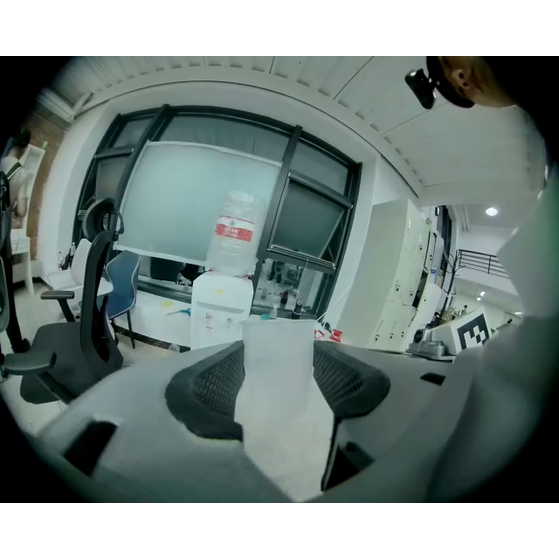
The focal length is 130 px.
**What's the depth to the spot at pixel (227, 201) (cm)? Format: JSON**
{"result_cm": 54.9}

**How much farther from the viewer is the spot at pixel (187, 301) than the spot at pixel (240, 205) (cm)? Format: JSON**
{"result_cm": 58.4}

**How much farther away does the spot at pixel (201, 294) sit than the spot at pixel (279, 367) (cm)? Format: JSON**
{"result_cm": 48.8}

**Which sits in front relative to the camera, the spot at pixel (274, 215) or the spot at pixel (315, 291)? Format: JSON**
{"result": "spot at pixel (274, 215)"}

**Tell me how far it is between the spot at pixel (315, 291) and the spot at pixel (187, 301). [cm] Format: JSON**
{"result_cm": 155.9}

